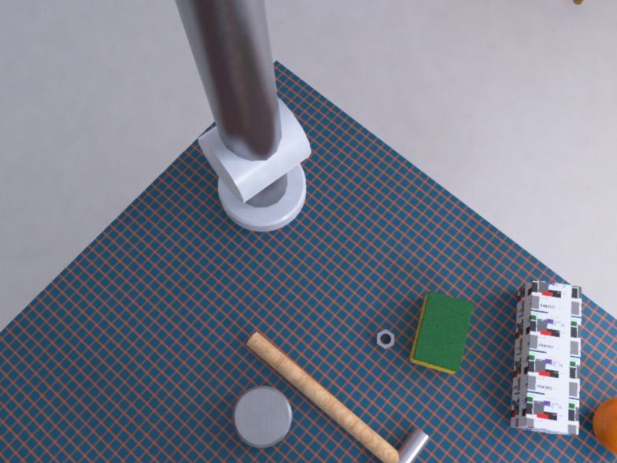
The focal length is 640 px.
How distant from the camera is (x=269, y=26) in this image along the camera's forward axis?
2.045 metres

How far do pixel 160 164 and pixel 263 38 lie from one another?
1.324 metres

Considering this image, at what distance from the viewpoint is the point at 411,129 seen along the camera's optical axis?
1.930 m

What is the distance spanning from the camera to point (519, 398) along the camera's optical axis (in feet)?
2.991

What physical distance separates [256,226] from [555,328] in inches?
18.30

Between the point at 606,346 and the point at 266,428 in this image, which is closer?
the point at 266,428

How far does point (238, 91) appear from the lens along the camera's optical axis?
67.9 centimetres

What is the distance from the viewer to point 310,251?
1015 mm

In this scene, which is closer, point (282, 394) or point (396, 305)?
point (282, 394)

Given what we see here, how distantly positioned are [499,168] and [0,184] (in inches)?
58.10

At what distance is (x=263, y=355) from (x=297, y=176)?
285 mm

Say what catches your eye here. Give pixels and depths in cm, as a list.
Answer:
- box [547,358]: 89.5 cm
- can [262,416]: 90.3 cm
- sponge [441,332]: 93.5 cm
- nut [389,335]: 96.4 cm

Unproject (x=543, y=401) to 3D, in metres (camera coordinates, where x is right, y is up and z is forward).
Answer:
(0.323, -0.234, 0.877)

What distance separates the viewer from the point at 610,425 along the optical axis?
0.872 metres

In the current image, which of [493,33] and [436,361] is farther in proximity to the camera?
[493,33]

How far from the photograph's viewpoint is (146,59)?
2.008 m

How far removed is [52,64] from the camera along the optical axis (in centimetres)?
200.3

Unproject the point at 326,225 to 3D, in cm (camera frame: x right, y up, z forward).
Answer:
(3.0, 1.0, 102.8)
